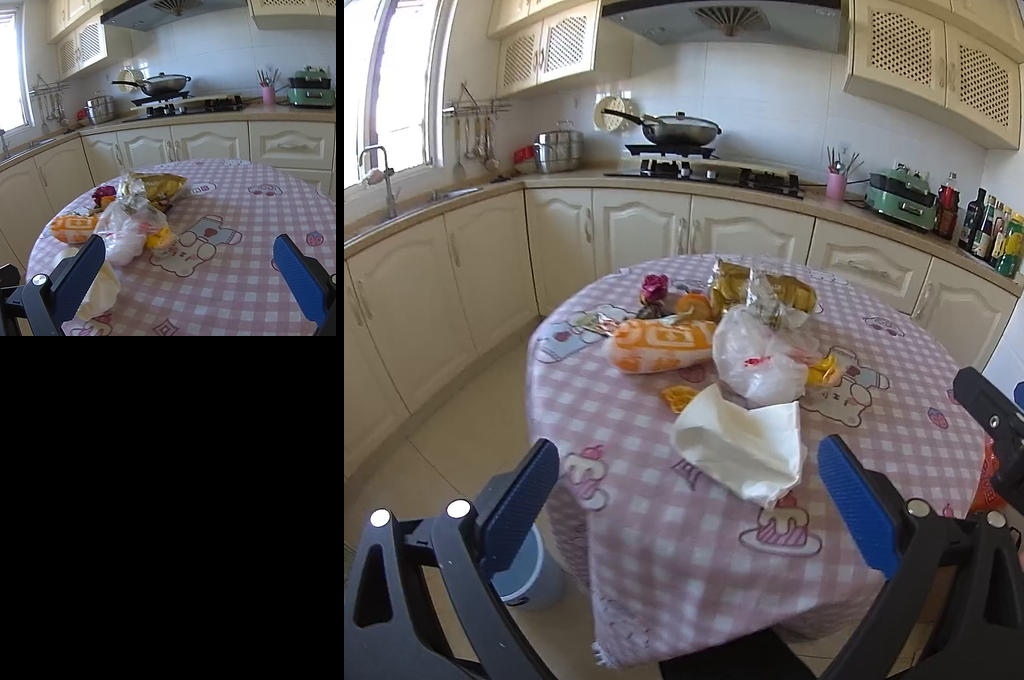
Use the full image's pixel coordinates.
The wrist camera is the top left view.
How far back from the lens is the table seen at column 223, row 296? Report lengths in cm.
18.7 centimetres or so.
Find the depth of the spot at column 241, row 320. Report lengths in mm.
Estimated at 152 millimetres.
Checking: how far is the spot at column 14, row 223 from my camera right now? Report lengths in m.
Maybe 1.042 metres.
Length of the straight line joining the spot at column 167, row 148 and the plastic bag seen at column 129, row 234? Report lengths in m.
Close to 0.913 metres.
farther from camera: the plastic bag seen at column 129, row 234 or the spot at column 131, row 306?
Looks like the plastic bag seen at column 129, row 234.
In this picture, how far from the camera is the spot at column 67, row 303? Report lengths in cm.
About 6.8 centimetres from the camera.
